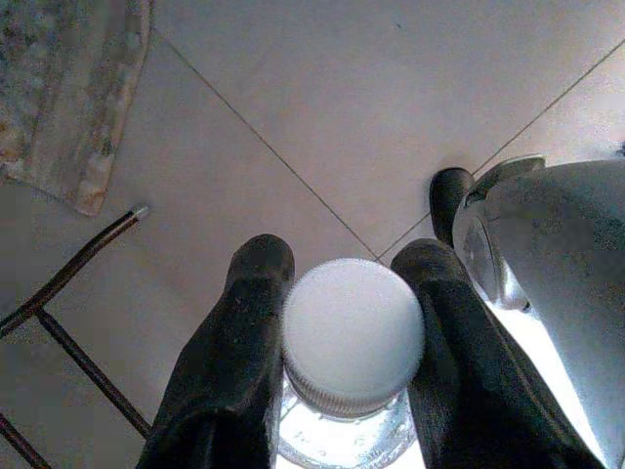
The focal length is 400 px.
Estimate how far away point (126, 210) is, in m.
0.680
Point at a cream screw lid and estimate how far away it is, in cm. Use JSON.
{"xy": [353, 317], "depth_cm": 7.1}
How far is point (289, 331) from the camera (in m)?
0.071
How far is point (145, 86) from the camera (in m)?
0.641
